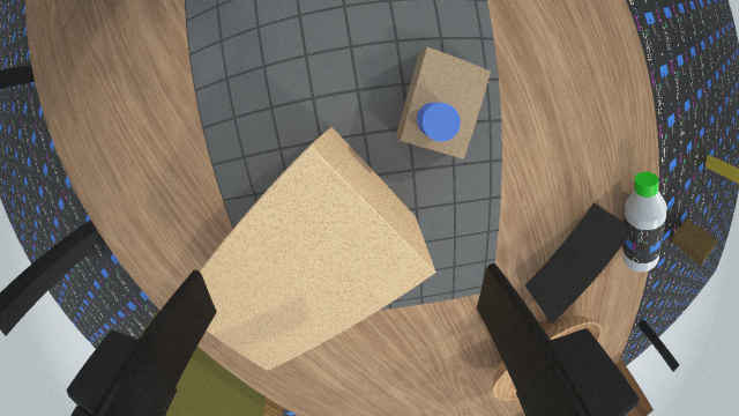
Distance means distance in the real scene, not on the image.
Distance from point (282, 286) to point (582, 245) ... 26.6 cm
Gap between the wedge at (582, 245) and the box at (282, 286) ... 15.7 cm
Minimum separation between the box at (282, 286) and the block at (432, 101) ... 3.0 cm
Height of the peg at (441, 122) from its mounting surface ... 1.8 cm
